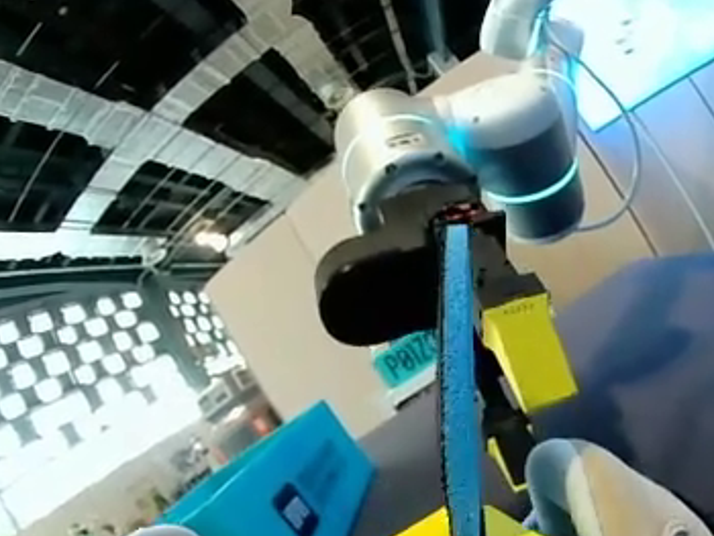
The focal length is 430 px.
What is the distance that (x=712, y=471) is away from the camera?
159mm

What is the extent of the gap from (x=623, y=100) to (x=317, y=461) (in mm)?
1798

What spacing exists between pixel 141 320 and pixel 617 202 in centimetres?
772.7

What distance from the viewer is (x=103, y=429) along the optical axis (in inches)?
230.11

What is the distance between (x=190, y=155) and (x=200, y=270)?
2.589m

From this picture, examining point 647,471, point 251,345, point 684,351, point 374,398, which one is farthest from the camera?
point 251,345

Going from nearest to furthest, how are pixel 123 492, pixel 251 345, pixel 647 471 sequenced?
pixel 647 471 → pixel 251 345 → pixel 123 492

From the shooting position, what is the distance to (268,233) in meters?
2.617

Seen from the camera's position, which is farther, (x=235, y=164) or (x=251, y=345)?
(x=235, y=164)

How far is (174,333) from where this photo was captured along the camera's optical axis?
24.620ft

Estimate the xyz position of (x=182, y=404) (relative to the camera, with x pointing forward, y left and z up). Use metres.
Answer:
(6.898, 3.168, -2.184)

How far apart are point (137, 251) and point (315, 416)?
7.850 m

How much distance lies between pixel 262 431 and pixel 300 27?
4848mm

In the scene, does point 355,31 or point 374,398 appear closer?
point 374,398

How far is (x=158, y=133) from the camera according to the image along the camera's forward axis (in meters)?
5.481

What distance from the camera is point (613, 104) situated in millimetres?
1527

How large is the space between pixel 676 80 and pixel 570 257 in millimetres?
994

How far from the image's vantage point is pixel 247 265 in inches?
105.41

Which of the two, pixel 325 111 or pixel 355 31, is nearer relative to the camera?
pixel 355 31

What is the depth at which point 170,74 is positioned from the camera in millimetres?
4909

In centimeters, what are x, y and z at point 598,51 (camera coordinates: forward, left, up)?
(148.7, -94.3, 99.1)

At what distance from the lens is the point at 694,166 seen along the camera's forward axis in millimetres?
1694

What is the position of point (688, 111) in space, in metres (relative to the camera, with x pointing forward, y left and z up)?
(1.683, -1.639, 0.939)
